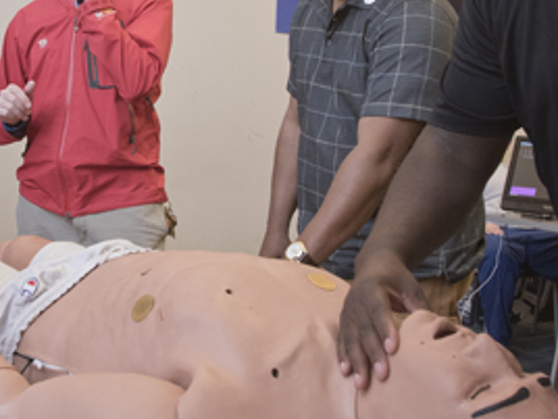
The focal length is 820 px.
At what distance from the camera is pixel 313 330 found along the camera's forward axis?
1.41m

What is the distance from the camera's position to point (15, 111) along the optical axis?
2521 mm

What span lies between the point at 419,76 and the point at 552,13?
2.03 feet

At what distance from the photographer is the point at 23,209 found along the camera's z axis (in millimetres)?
2690

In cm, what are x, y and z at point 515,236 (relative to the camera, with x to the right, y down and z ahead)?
(124, 13, 458)

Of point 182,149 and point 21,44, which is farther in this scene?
point 182,149

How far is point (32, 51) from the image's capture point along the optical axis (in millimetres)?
2660

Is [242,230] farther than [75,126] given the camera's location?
Yes

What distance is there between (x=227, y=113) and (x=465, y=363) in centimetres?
355

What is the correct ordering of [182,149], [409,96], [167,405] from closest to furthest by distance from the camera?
[167,405] < [409,96] < [182,149]

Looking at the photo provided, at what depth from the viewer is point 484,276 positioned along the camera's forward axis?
458 centimetres

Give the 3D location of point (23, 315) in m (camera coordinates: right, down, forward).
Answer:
(-0.57, 0.24, 1.79)

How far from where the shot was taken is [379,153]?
1889mm

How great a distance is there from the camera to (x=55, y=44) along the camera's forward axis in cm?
262

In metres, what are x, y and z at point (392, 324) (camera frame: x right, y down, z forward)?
(0.17, 0.17, 1.32)

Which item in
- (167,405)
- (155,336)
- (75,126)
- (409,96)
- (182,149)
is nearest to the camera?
(167,405)

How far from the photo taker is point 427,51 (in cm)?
191

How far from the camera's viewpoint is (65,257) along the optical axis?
194 centimetres

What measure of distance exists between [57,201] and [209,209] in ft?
6.69

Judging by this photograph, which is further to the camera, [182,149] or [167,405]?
[182,149]

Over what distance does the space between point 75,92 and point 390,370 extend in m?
1.65

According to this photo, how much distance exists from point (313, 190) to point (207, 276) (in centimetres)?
75

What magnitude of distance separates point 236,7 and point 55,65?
212 cm
